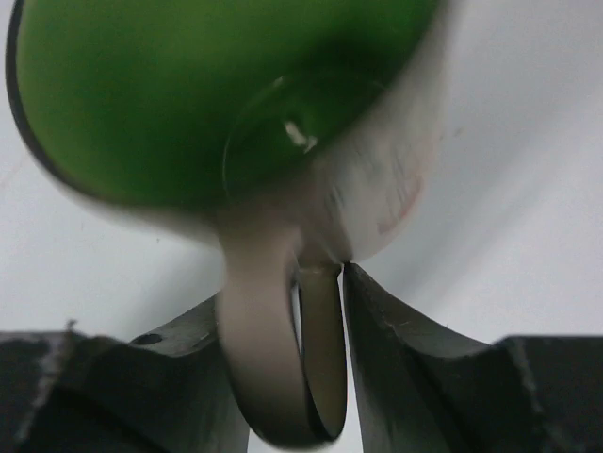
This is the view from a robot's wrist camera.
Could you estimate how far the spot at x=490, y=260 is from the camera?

19.7cm

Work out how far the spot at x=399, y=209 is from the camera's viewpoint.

19.3cm

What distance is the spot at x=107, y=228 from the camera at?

20.2cm

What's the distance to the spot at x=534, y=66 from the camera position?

18.6cm

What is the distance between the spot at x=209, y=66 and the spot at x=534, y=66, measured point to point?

16.5cm

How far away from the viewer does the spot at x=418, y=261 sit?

19.8cm

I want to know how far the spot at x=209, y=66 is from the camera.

18.1cm

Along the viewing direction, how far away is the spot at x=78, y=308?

20.7cm

